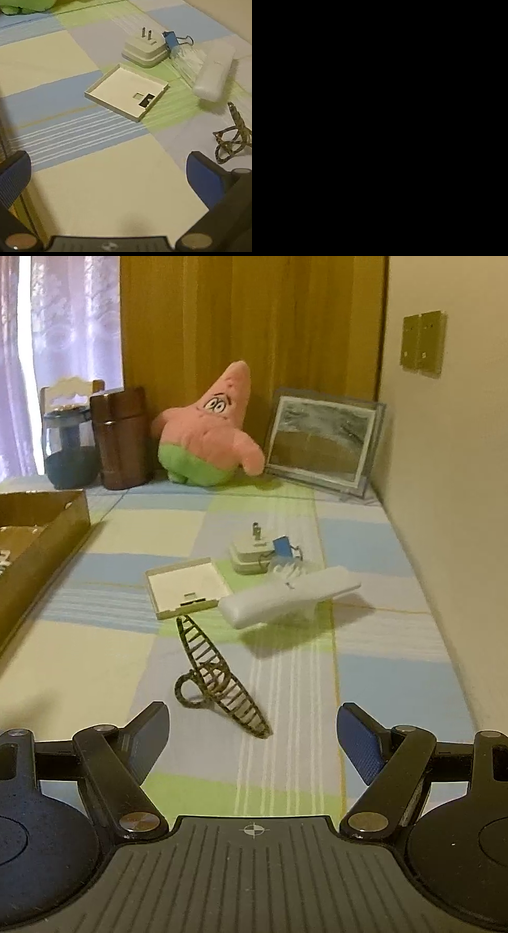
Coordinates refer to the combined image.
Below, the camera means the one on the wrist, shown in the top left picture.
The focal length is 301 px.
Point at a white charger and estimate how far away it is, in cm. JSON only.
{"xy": [144, 48], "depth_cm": 45.6}
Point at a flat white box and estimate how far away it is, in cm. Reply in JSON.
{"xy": [125, 95], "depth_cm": 41.2}
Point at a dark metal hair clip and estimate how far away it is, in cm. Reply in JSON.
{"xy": [236, 137], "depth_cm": 33.0}
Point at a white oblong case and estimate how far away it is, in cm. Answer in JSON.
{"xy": [214, 71], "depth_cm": 37.9}
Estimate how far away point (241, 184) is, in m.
0.087
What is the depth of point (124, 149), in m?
0.343
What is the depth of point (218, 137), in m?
0.346
